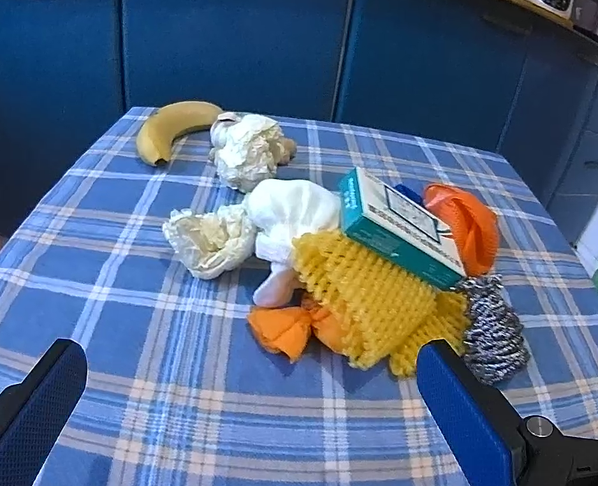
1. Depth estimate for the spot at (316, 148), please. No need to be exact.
~44 cm
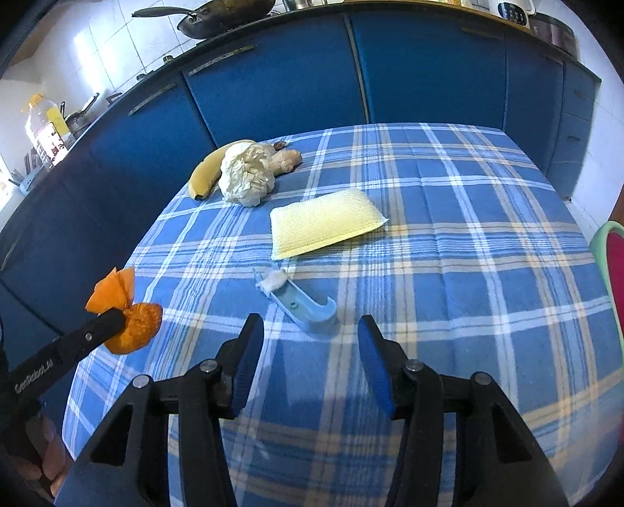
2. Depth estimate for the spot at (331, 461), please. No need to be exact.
~9 cm
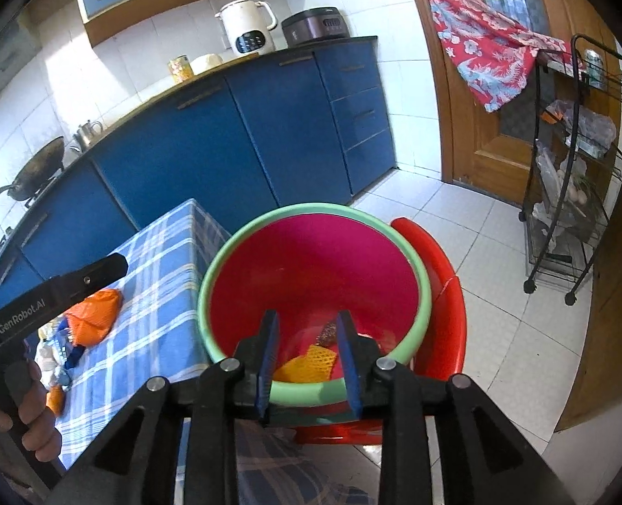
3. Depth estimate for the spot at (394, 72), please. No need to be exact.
~92 cm
